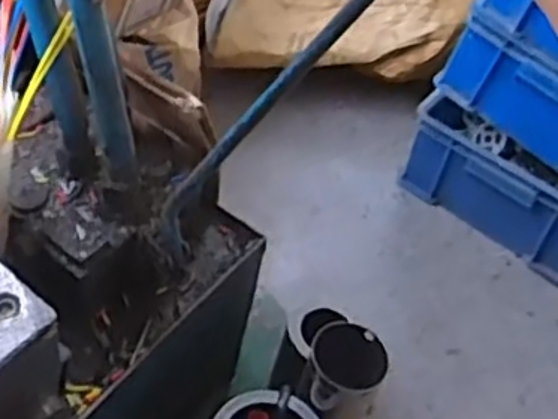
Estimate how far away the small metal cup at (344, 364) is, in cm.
83.9
